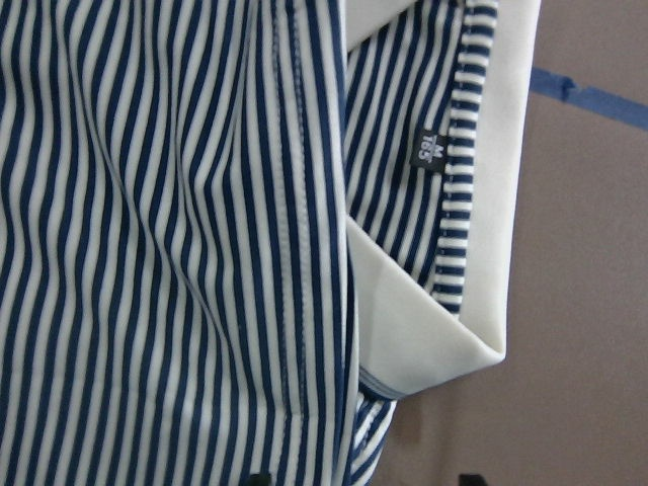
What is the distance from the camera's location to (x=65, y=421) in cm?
15.3

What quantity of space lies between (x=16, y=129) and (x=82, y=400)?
9.3cm

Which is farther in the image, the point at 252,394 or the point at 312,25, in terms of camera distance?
the point at 252,394

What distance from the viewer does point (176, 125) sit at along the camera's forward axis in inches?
6.08

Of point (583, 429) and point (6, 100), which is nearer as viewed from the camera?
point (6, 100)

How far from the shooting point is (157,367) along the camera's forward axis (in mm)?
154

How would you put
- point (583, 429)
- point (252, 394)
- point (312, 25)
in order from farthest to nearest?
point (583, 429), point (252, 394), point (312, 25)

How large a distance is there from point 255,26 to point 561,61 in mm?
124

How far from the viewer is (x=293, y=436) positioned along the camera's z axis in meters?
0.162

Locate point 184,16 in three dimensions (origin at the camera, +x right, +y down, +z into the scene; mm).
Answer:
(-47, -75, 155)

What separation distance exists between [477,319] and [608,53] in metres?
0.123

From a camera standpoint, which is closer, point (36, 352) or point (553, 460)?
point (36, 352)

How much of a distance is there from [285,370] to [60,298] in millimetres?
79

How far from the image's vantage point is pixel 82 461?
0.153 meters

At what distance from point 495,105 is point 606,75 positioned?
5.7 cm

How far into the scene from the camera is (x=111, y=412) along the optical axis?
0.509ft

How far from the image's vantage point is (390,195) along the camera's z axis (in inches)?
6.89

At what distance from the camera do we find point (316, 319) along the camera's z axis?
154 mm

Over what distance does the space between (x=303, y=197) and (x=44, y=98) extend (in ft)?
0.309

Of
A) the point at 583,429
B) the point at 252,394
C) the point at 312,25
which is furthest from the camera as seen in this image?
the point at 583,429

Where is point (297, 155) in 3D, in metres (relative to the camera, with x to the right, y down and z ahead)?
(-0.009, -0.027, 0.144)

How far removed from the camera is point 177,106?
0.507ft

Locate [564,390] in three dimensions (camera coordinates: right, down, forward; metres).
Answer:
(0.094, 0.058, 0.183)
